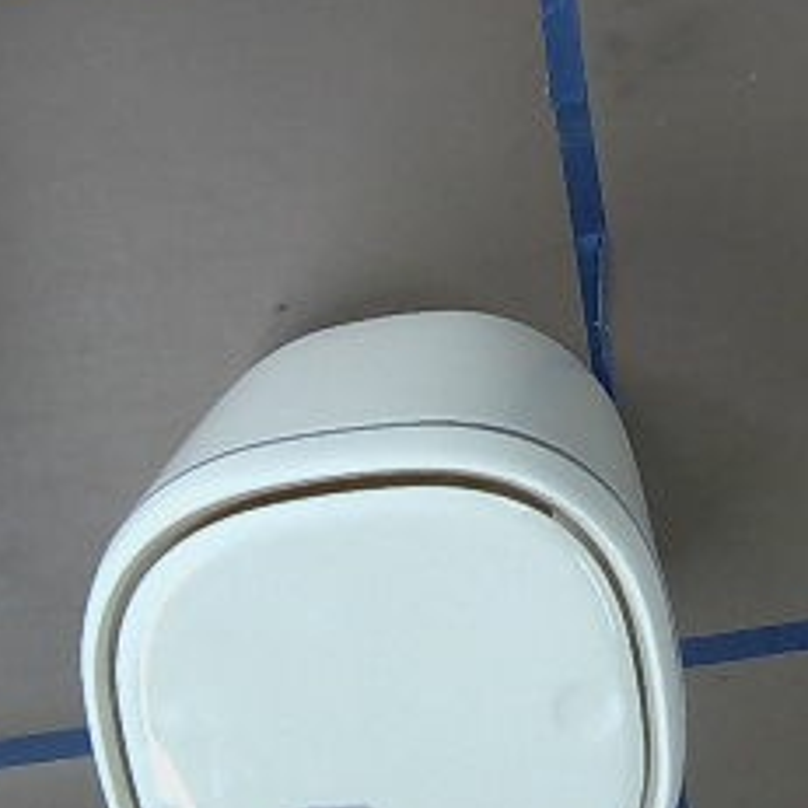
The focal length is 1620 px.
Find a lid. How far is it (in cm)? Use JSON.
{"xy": [404, 652], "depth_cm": 35.3}
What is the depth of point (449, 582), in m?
0.350
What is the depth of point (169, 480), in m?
0.361
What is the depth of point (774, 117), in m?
0.463
